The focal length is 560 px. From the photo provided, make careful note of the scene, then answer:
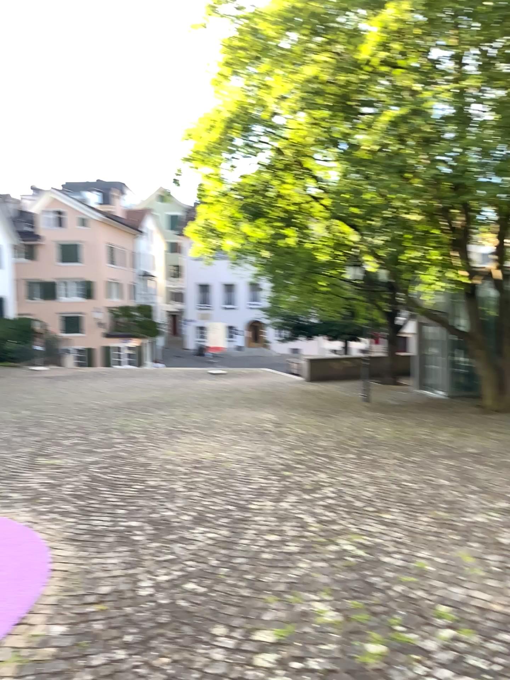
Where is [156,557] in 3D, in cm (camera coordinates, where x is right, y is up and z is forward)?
(-59, -137, 342)

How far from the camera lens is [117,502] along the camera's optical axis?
4727mm

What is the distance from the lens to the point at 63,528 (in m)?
4.06

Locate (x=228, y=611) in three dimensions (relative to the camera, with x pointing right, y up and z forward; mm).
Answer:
(-122, -1332, 2699)

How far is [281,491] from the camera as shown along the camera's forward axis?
189 inches

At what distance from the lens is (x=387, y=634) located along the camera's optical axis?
244cm

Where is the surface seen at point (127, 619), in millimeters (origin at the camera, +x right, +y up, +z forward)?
(-599, -1357, 2674)

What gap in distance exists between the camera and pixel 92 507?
4.60m

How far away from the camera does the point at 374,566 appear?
3.17 meters

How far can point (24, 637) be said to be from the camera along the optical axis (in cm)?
254

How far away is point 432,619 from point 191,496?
8.44 ft

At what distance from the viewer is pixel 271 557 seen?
10.9ft

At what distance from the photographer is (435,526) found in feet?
12.5

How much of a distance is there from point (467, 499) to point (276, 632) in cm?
249
